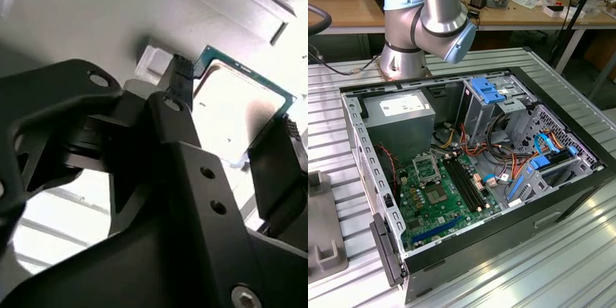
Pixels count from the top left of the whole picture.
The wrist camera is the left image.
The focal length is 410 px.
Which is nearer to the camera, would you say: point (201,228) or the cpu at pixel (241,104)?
point (201,228)
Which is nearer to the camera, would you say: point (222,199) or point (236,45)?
point (222,199)
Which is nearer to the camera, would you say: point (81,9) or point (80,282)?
point (80,282)
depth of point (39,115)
approximately 3.6 inches
